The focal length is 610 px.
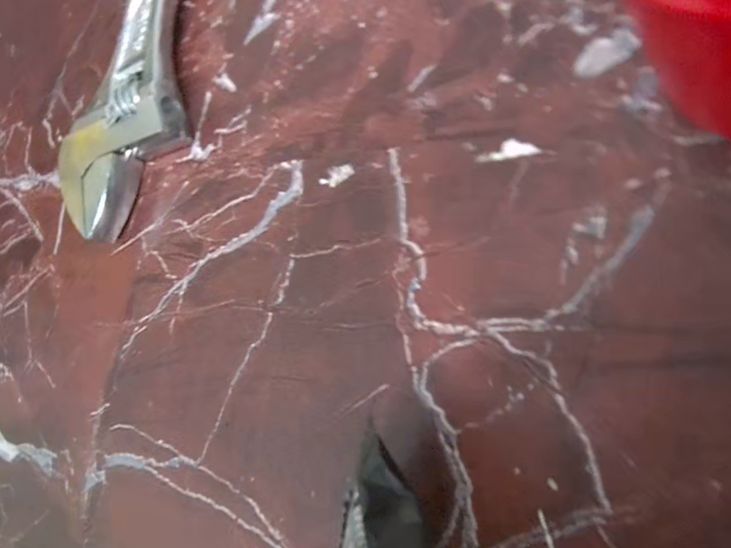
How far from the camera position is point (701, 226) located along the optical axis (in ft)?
0.373

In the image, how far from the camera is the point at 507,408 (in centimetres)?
13.2

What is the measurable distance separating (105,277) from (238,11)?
0.099 metres

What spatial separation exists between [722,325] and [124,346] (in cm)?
18.4

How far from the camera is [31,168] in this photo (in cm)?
26.3

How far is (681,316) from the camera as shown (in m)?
0.114

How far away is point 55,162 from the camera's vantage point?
0.828 ft

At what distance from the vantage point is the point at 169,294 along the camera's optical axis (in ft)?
0.670

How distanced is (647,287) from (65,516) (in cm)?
21.5

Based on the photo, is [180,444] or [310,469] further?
[180,444]

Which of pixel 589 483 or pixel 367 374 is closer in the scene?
pixel 589 483

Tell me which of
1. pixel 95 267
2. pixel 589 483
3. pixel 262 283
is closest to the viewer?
pixel 589 483

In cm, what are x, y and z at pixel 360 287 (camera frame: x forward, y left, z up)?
(15.9, 0.1, -0.4)

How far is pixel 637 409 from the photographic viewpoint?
0.117 metres

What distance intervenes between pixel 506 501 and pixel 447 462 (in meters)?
0.016

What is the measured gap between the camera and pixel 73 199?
21.9 centimetres

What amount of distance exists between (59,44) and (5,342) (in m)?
0.117

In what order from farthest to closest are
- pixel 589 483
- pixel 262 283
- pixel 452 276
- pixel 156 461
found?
pixel 156 461 > pixel 262 283 > pixel 452 276 > pixel 589 483

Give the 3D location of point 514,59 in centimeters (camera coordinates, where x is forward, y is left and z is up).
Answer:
(14.1, -3.5, 4.6)

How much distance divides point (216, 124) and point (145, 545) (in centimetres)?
12.9

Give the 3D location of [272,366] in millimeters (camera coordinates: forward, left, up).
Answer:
(174, 26, -25)

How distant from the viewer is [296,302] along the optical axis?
0.172 metres

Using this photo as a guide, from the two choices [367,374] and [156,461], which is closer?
[367,374]
